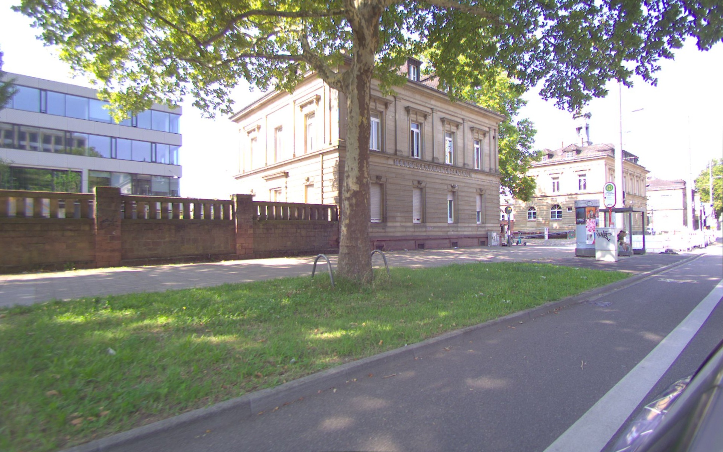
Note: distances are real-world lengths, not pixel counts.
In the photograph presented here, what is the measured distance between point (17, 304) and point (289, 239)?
10.8m

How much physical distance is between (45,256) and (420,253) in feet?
48.4

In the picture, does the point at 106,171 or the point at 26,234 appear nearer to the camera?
the point at 26,234

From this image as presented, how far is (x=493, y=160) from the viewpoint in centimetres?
2828

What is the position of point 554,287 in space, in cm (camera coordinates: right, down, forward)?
(437, 139, 827)

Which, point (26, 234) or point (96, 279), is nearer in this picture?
point (96, 279)

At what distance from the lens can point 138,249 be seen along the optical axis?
1299 centimetres

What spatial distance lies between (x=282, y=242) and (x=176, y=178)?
3536 centimetres

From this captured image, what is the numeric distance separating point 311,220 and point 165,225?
6.33 m

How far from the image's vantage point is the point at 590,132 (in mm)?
58257

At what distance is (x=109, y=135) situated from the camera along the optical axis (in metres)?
41.3

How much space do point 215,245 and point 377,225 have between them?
343 inches

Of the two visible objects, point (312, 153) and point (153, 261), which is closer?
point (153, 261)

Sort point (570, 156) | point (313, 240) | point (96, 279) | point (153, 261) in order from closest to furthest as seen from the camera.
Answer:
point (96, 279) < point (153, 261) < point (313, 240) < point (570, 156)

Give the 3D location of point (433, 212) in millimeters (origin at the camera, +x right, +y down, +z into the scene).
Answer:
(4854, -563, 23470)

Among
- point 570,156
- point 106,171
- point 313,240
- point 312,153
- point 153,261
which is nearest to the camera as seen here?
point 153,261

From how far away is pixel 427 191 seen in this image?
23.1m

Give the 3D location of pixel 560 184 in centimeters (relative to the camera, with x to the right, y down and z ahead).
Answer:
(2952, -518, 5406)

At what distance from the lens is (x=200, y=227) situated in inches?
564

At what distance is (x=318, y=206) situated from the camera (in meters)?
18.2

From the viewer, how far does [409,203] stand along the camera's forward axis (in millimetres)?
22059

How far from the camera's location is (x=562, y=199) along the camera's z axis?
5109cm

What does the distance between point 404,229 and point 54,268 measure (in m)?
15.9
